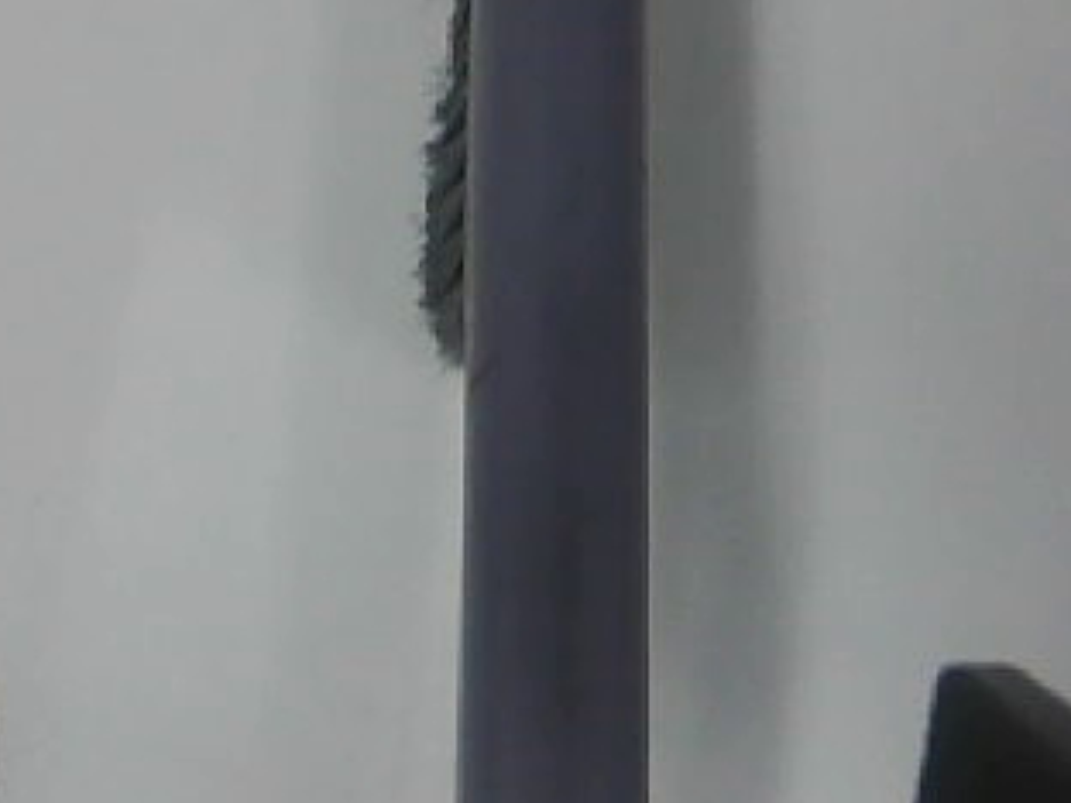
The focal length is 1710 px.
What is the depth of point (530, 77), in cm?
25.7
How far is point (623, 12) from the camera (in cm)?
26.2
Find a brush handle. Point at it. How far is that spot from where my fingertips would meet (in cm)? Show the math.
Where the fingertips would meet: pixel (449, 791), depth ~ 12.0 cm
Brush handle: pixel (550, 615), depth ~ 24.5 cm
Ahead = object depth - fingertip depth = 24.5 - 12.0 = 12.5 cm
Right of the fingertips ~ 1.5 cm
Down from the fingertips ~ 0.7 cm
Straight-line distance = sqrt(ahead**2 + right**2 + down**2) = sqrt(12.5**2 + 1.5**2 + 0.7**2) = 12.6 cm
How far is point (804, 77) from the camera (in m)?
0.390
